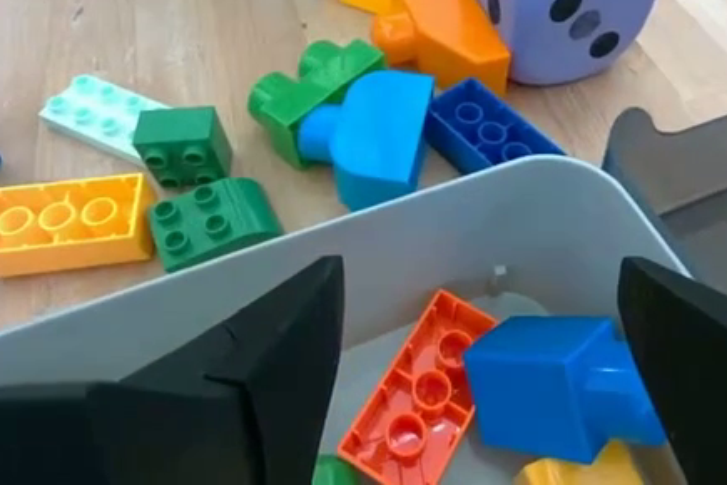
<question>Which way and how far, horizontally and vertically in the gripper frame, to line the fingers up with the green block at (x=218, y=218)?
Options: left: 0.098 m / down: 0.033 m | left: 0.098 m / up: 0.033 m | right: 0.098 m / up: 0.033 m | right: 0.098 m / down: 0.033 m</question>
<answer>left: 0.098 m / down: 0.033 m</answer>
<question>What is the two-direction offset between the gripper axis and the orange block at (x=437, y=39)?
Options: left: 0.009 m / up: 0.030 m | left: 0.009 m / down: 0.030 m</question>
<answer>left: 0.009 m / up: 0.030 m</answer>
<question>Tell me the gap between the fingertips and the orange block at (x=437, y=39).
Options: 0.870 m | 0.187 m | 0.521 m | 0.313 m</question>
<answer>0.187 m</answer>
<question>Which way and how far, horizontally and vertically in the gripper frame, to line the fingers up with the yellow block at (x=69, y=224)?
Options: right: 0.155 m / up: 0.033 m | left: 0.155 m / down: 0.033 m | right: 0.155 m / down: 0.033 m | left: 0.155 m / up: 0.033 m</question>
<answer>left: 0.155 m / down: 0.033 m</answer>
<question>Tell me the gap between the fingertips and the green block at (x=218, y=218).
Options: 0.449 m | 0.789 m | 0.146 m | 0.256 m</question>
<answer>0.146 m</answer>
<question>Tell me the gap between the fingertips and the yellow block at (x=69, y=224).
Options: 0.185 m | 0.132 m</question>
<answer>0.185 m</answer>
